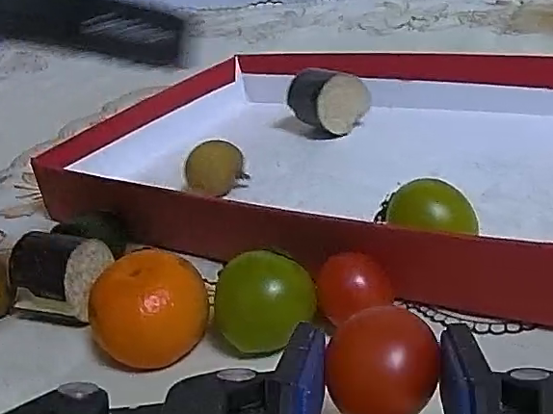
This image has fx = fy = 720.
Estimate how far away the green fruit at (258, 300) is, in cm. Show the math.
Real size ≈ 3.5 cm
Opposite edges: (222, 336), (297, 264)
Size in the image = √((297 - 222)² + (336 - 264)²) = 104 px
Depth = focal length × real size / size in the image = 720 × 3.5 / 104 = 24.2 cm
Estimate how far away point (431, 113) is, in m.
0.426
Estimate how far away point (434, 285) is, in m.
0.245
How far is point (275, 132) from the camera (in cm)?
43.8
